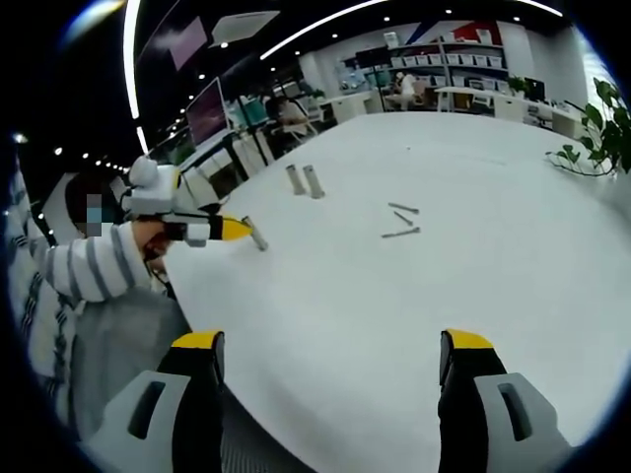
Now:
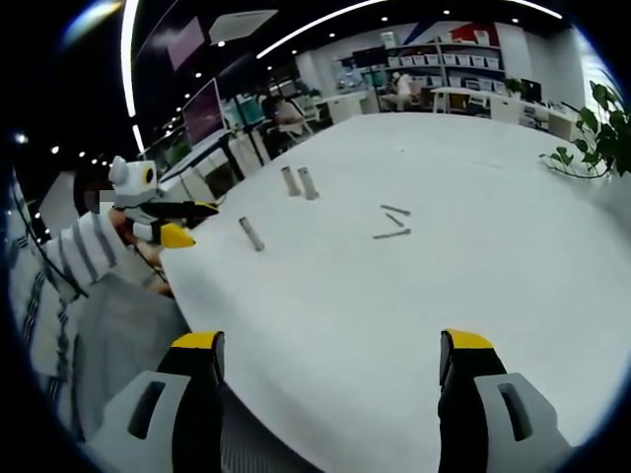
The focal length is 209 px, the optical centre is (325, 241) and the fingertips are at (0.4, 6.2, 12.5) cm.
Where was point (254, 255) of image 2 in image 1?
[258, 255]
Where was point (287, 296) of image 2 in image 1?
[291, 295]
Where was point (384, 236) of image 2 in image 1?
[392, 235]
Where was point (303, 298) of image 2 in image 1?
[307, 297]
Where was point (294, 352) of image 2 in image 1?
[297, 352]
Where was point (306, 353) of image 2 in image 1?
[309, 353]
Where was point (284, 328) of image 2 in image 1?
[287, 328]
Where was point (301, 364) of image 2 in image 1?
[303, 364]
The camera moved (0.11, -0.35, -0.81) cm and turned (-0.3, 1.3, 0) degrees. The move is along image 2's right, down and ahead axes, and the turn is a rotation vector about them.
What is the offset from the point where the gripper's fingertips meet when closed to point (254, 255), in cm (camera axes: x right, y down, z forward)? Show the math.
Match in image 1: (258, 255)
Lens distortion: small
Corrected for the turn = (258, 255) rotated by (0.3, -1.3, 0) degrees = (253, 254)
Parallax in x = 253 - 254 = -1 px, too small to triangulate
Depth ≈ 33.2 cm
Right of the camera ≈ -11.7 cm
Down from the camera ≈ 2.3 cm
From the fingertips = (right, down, depth) - fingertips = (-11.7, 2.3, 33.2) - (0.4, 6.2, 12.5) = (-12.1, -3.9, 20.7) cm
Is that point where the fingertips would close? no
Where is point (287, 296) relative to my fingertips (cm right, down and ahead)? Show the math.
Match in image 1: (291, 295)
Lens distortion: small
Corrected for the turn = (291, 295) rotated by (0.3, -1.3, 0) degrees = (286, 294)
Parallax in y = 294 - 296 = -2 px, too small to triangulate
Depth ≈ 25.2 cm
Right of the camera ≈ -4.7 cm
Down from the camera ≈ 6.8 cm
From the fingertips = (right, down, depth) - fingertips = (-4.7, 6.8, 25.2) - (0.4, 6.2, 12.5) = (-5.1, 0.6, 12.7) cm
Is that point where the fingertips would close? no
